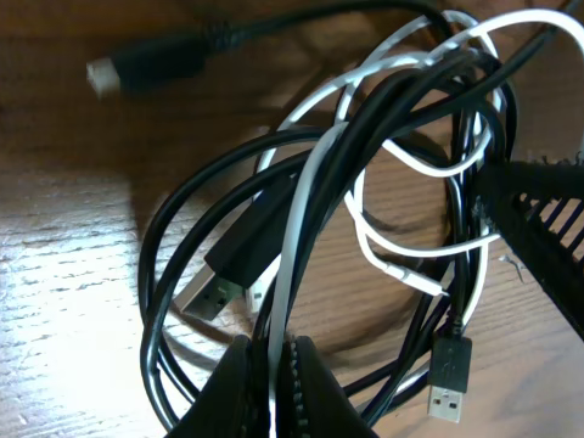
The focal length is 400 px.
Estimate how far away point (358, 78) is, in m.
0.120
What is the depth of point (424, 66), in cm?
12.0
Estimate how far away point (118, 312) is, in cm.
12.3
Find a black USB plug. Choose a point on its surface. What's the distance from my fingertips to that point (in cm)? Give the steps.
Where the fingertips would meet: pixel (270, 359), depth ~ 9.5 cm
Black USB plug: pixel (450, 354), depth ~ 17.6 cm
Ahead = object depth - fingertip depth = 17.6 - 9.5 = 8.1 cm
Right of the fingertips ~ 8.0 cm
Down from the fingertips ~ 2.7 cm
Distance = sqrt(ahead**2 + right**2 + down**2) = sqrt(8.1**2 + 8.0**2 + 2.7**2) = 11.7 cm
